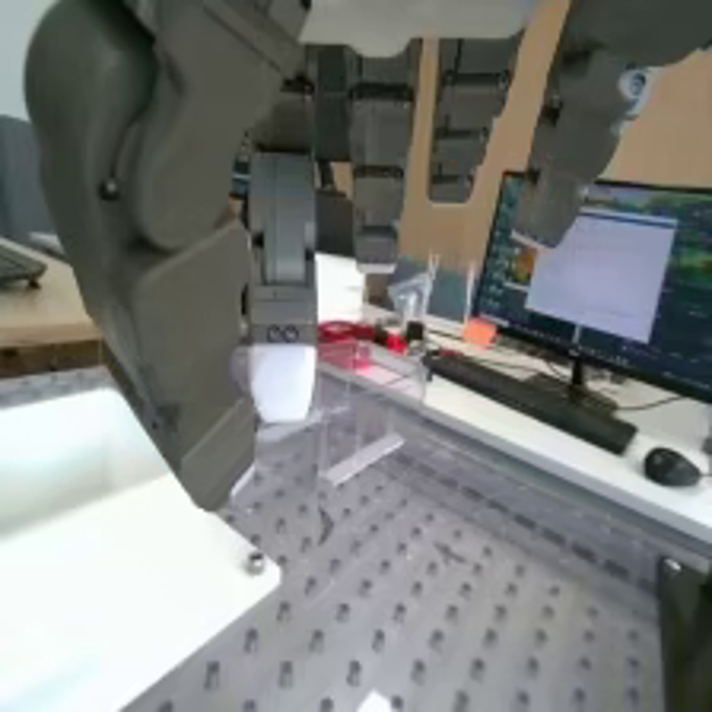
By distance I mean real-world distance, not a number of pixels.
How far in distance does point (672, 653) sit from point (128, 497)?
1.188ft

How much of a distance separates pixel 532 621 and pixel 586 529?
0.145 meters

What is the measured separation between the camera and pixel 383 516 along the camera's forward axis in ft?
1.141

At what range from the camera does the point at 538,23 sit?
2.559 meters

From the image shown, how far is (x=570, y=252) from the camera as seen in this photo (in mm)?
1045

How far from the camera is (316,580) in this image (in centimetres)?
27.4

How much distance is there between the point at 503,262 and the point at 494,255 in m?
0.030

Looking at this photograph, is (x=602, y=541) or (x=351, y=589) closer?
(x=351, y=589)

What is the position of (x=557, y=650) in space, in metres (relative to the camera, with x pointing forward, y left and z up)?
(0.260, -0.119, -0.134)

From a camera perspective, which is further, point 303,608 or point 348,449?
point 348,449

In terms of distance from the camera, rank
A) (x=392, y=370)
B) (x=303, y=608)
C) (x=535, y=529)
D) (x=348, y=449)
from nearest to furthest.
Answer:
(x=303, y=608), (x=535, y=529), (x=348, y=449), (x=392, y=370)

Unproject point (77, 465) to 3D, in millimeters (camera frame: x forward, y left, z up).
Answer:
(325, 213, -63)

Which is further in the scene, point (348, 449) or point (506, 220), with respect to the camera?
point (506, 220)

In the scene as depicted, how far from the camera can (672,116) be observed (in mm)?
2244

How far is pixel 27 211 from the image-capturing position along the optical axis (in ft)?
6.095

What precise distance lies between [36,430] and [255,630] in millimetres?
253

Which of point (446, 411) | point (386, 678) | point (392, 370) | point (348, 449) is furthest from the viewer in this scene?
point (446, 411)

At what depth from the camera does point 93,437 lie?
36.4 cm

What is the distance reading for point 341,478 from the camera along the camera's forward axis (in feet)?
1.270

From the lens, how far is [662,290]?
3.038 ft

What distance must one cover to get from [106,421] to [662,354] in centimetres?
101.9

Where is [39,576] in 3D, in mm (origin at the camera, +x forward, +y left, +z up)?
(233, 173, -90)

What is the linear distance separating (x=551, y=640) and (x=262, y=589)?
17.8 centimetres
